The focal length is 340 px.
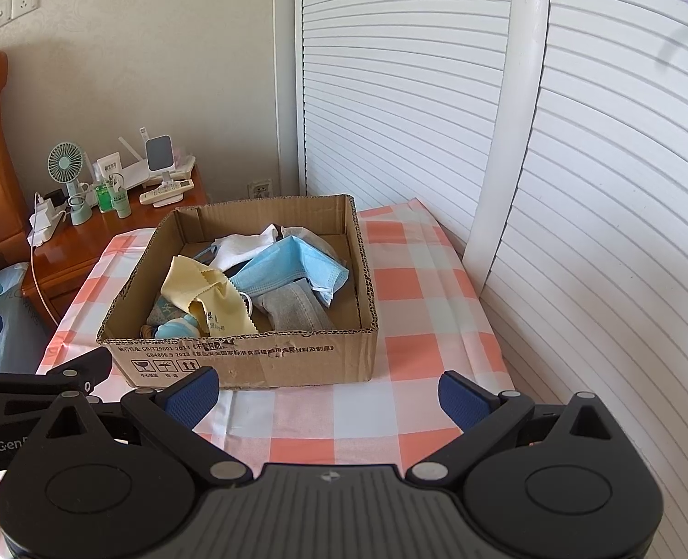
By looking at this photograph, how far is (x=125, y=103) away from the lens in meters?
0.721

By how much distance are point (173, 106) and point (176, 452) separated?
1028 millimetres

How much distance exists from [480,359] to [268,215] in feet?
1.075

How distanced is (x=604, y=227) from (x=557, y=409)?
0.947 ft

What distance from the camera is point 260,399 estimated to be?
0.303 meters

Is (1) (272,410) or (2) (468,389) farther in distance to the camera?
(1) (272,410)

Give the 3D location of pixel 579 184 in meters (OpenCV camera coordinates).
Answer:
(0.241, -0.099, 0.278)

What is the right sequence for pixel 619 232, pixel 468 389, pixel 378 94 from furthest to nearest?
pixel 378 94
pixel 619 232
pixel 468 389

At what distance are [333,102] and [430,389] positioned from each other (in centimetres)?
71.8

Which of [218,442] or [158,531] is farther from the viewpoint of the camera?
[218,442]

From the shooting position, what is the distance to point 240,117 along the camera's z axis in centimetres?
92.9

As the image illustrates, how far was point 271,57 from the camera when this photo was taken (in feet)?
2.787

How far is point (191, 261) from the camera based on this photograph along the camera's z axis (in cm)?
36.5

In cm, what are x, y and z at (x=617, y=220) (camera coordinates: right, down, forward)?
(26.4, -5.9, 24.9)

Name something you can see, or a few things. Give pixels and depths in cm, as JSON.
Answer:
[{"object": "yellow cloth", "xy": [203, 293], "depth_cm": 32.4}, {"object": "cardboard box", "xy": [248, 358], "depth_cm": 27.1}]

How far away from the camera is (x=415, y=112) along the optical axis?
0.526m

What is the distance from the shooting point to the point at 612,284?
27.1 centimetres

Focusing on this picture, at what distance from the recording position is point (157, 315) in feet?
1.095
